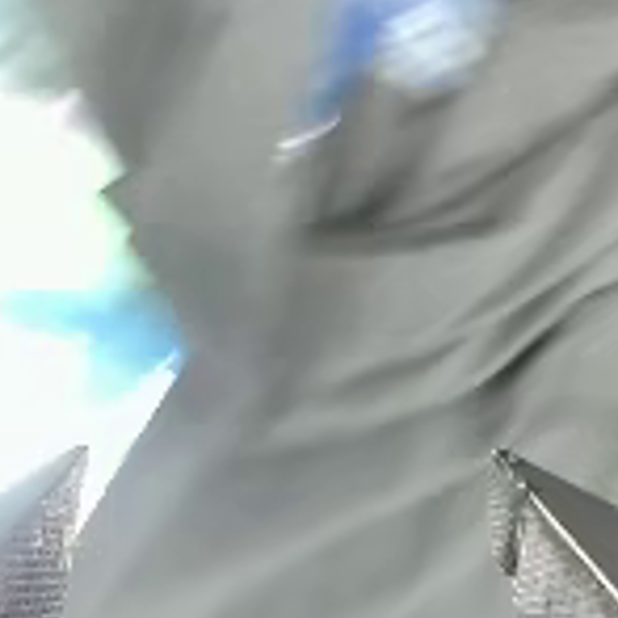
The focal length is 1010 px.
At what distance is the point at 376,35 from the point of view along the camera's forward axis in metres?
0.371

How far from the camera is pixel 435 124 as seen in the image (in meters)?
0.391

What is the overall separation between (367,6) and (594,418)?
216 mm

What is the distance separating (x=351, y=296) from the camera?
38.6 cm

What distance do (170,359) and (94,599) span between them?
0.304 ft

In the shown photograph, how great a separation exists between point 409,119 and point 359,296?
0.229ft

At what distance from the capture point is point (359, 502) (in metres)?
0.409

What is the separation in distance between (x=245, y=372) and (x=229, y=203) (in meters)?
0.064

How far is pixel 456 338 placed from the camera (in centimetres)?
41.1

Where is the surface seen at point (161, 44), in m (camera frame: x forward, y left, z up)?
(0.336, 0.049, 0.089)

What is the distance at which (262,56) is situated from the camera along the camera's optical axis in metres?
0.350

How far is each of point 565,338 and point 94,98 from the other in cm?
23.4

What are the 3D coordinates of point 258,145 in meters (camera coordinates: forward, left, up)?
(0.358, 0.018, 0.058)

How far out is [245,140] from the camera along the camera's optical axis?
355 millimetres

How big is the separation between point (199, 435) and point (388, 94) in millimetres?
145

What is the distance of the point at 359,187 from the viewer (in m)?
0.385

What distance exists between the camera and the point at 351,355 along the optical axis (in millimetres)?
390

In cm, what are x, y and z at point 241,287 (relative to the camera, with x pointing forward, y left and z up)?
(37.1, 2.5, 0.8)
